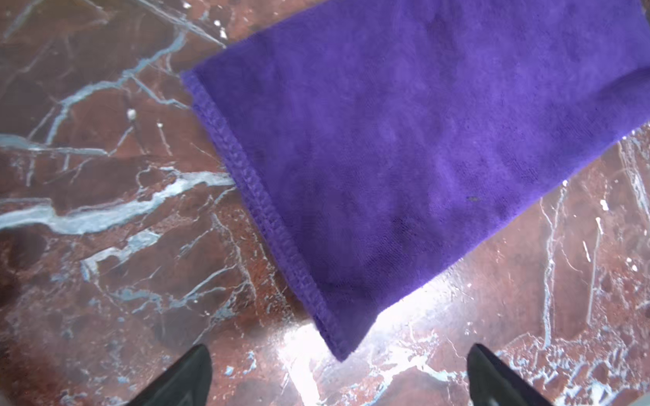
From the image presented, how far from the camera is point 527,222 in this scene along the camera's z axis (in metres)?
0.171

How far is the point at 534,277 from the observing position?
0.566 feet

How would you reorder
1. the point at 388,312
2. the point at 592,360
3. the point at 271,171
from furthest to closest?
the point at 592,360, the point at 388,312, the point at 271,171

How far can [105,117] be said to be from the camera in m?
0.134

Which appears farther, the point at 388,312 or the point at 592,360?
the point at 592,360

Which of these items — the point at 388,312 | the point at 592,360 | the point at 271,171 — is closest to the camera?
the point at 271,171

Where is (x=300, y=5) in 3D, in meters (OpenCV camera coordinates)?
(-0.013, -0.101, 0.148)

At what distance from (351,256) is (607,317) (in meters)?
0.212

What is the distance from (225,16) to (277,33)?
32 millimetres

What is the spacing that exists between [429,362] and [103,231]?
193 mm

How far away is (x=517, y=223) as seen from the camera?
17.0cm

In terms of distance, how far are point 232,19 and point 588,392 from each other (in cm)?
33.3

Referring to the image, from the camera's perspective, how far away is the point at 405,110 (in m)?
0.141

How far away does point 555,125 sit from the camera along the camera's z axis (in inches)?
6.10

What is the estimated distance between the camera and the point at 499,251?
0.550 ft

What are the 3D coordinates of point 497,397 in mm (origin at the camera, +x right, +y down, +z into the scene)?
(50, 53, 72)

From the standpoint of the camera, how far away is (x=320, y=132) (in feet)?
0.446

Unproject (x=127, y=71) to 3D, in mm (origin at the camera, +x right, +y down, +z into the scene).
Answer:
(-96, -60, 135)

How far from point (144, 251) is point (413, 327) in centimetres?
15.5

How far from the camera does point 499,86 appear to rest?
0.491ft

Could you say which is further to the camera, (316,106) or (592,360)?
(592,360)

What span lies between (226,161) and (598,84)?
23.2 centimetres
